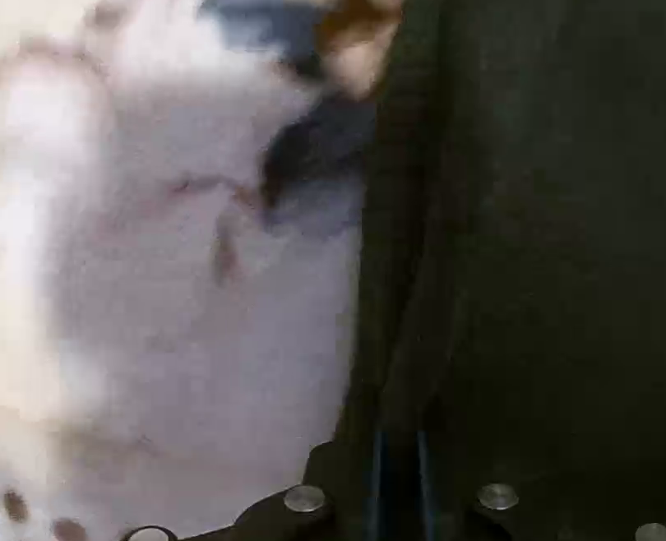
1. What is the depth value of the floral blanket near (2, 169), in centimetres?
12.3 centimetres.
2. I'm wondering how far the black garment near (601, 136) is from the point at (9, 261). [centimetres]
19.5 centimetres.
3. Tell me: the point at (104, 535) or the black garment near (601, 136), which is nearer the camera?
The point at (104, 535).
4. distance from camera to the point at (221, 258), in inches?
5.4 inches.
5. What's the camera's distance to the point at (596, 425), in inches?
6.0 inches.
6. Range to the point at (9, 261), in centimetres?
12.5 centimetres.
